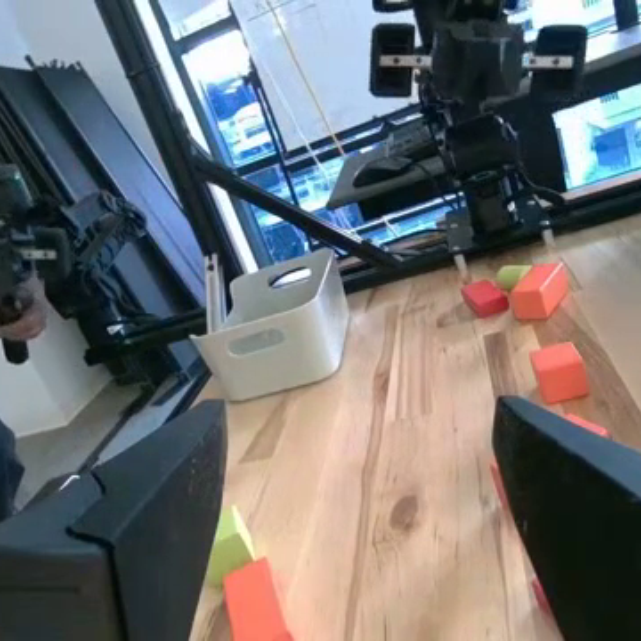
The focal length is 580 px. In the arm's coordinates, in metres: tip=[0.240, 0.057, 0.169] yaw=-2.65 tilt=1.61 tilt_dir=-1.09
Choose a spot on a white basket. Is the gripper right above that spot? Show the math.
White basket: pixel (275, 326)
Spot straight below the gripper: below the picture
Gap right in the picture ≈ -0.085 m
Gap up in the picture ≈ 0.418 m
Picture right, in the arm's axes = (cos(yaw), sin(yaw)) = (cos(-2.65), sin(-2.65)) = (-0.882, -0.472)
Picture up, in the arm's axes = (-sin(yaw), cos(yaw)) = (0.472, -0.882)
Move = gap right · picture right + gap up · picture up = -0.085 · (-0.882, -0.472) + 0.418 · (0.472, -0.882) = (0.272, -0.329) m
New position = tip + move = (0.240, 0.057) + (0.272, -0.329) = (0.512, -0.272) m
Length of the move = √(0.272² + (-0.329)²) = 0.427 m
Lined up (within 0.02 m)? 0.427 ≥ 0.02, so no
